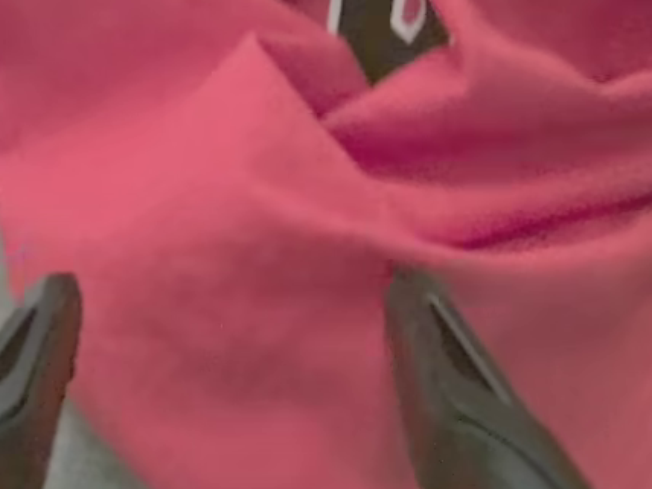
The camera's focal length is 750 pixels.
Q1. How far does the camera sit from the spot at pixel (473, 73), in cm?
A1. 13.3 centimetres

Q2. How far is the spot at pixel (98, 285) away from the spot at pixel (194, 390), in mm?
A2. 23 millimetres

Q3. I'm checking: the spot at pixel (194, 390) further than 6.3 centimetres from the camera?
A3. yes

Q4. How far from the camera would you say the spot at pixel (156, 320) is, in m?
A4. 0.114 metres

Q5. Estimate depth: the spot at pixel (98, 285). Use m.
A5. 0.117 metres

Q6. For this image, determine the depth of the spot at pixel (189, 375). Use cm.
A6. 11.3 centimetres

